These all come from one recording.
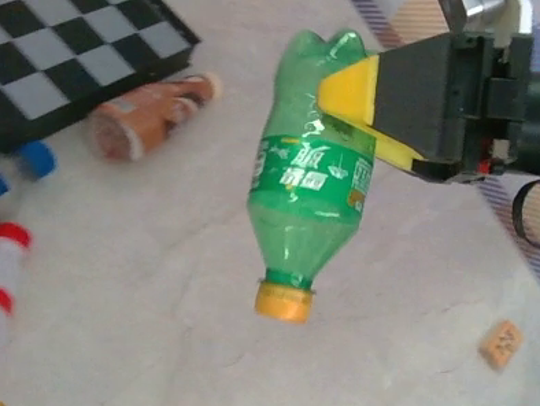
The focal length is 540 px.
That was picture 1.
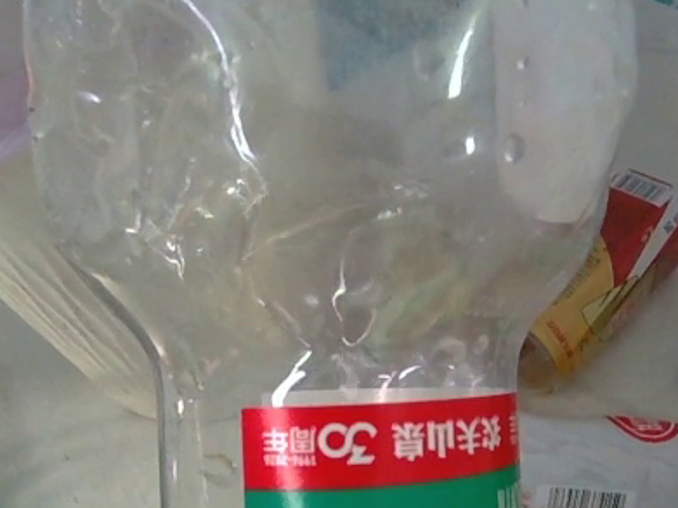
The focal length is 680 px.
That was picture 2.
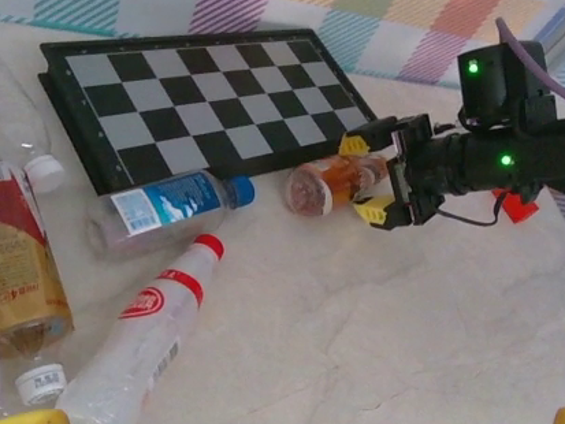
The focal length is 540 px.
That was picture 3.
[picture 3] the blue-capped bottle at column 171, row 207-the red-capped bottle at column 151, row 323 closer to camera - The red-capped bottle
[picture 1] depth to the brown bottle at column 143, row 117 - 0.50 meters
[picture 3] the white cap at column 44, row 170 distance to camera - 0.46 meters
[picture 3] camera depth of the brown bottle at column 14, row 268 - 0.38 meters
